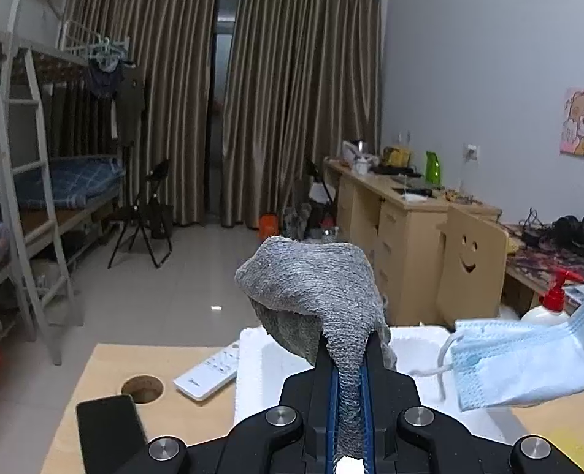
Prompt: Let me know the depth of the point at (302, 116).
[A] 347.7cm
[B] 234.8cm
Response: [A]

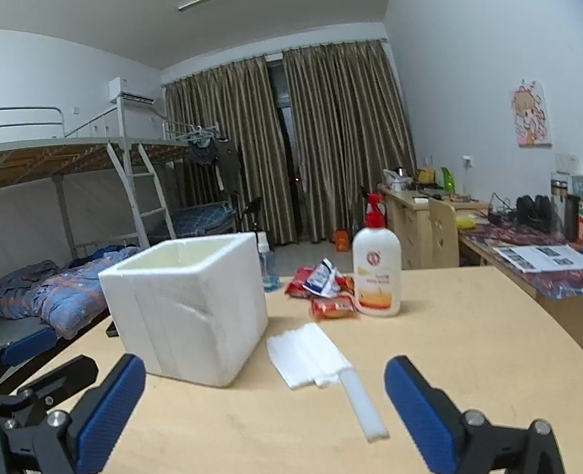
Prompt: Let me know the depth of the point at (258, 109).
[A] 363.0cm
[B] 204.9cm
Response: [A]

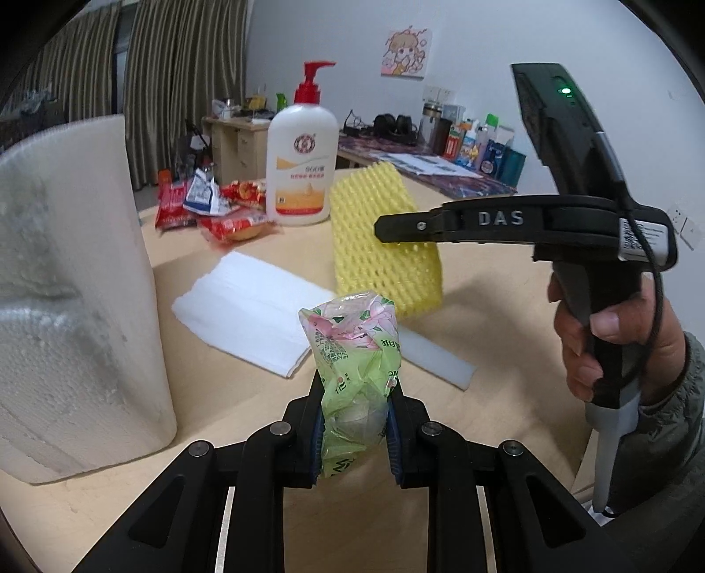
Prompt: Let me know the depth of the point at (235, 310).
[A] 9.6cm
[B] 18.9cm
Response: [B]

